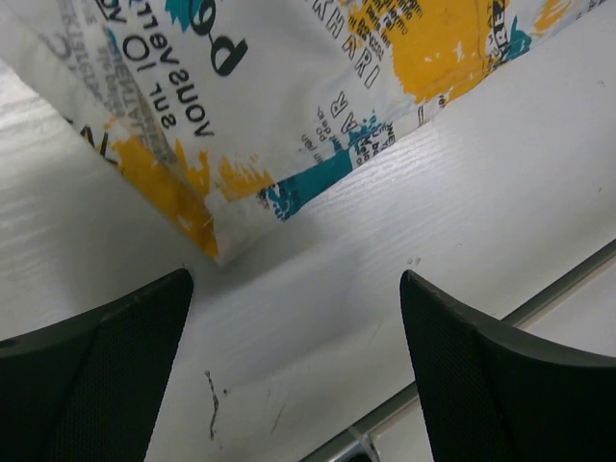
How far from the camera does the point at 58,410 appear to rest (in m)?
0.07

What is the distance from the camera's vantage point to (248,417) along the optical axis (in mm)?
183

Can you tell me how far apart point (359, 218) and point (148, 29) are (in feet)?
0.36

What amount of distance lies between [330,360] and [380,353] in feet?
0.11

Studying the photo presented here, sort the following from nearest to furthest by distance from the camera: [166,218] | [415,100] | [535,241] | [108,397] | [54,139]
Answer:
[108,397]
[54,139]
[166,218]
[415,100]
[535,241]

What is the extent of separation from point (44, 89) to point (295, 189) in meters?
0.09

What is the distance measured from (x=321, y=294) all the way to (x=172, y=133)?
0.315 feet

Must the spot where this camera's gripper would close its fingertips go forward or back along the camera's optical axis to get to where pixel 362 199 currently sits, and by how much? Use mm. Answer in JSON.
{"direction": "forward", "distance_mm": 23}

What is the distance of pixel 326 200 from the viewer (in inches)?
6.49

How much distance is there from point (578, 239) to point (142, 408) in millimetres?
285

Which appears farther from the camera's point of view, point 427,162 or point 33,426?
point 427,162

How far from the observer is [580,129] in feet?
0.74

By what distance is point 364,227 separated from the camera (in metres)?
0.18

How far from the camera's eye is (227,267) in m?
0.15

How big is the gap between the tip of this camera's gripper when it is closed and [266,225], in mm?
24

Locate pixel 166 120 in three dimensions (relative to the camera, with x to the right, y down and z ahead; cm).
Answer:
(-4.8, -3.9, 12.8)

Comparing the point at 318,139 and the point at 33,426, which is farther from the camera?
the point at 318,139

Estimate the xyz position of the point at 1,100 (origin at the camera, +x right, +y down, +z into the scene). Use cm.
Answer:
(-8.8, -3.9, 10.8)

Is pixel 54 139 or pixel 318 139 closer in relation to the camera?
pixel 54 139

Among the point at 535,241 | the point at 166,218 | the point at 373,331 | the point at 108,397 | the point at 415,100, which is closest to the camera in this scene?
the point at 108,397

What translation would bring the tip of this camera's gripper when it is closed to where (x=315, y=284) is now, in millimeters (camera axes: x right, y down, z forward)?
(9, 6, 26)

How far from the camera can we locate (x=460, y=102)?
0.18 meters

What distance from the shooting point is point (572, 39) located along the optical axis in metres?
0.20

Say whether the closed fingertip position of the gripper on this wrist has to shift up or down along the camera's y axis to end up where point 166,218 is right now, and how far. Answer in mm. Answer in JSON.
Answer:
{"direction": "up", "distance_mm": 22}

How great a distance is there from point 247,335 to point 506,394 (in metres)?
0.12

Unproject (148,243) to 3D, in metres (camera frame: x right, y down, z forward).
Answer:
(-0.058, 0.003, 0.138)

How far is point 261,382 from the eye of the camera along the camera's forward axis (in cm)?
18.0
